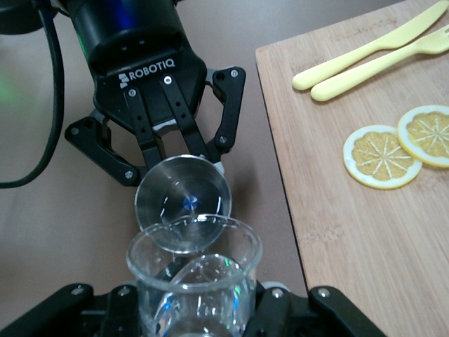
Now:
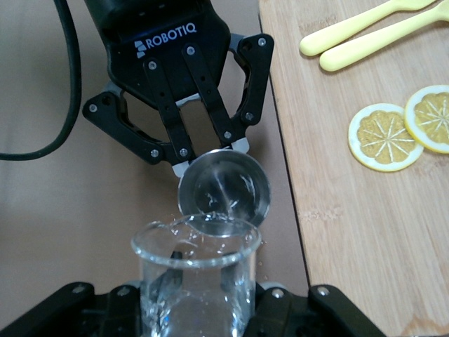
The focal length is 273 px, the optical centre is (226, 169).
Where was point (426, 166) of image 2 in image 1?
[428, 181]
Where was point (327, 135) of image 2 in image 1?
[322, 158]
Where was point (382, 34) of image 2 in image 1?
[366, 67]
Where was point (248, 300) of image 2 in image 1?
moved
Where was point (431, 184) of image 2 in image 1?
[436, 200]
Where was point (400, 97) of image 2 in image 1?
[391, 119]
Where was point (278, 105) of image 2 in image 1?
[274, 134]
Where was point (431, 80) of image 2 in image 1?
[420, 102]
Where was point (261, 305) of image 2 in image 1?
on the gripper
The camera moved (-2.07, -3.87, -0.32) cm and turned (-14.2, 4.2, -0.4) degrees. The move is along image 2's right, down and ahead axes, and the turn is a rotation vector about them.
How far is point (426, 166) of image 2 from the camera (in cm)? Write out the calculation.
Same point in image 1: (428, 181)
Lens distortion: small
Corrected for the turn = (428, 181) rotated by (14.2, -4.2, 0.4) degrees = (402, 115)
Shift in y = 115 - 166 = -51 px
Pixels from centre = 115 - 169 = -54 px
Depth = (focal length × move down - pixels from centre × move ahead) / shift = (273 × (-3.87) - (-54) × (-0.32)) / (-51) = (-1056.51 - 17.28) / (-51) = -1073.79 / (-51) = 21.1 cm
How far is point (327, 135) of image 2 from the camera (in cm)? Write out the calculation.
Same point in image 1: (322, 158)
Lens distortion: small
Corrected for the turn = (322, 158) rotated by (14.2, -4.2, 0.4) degrees = (304, 90)
Shift in y = 90 - 135 = -45 px
Pixels from centre = 90 - 169 = -79 px
Depth = (focal length × move down - pixels from centre × move ahead) / shift = (273 × (-3.87) - (-79) × (-0.32)) / (-45) = (-1056.51 - 25.28) / (-45) = -1081.79 / (-45) = 24.0 cm
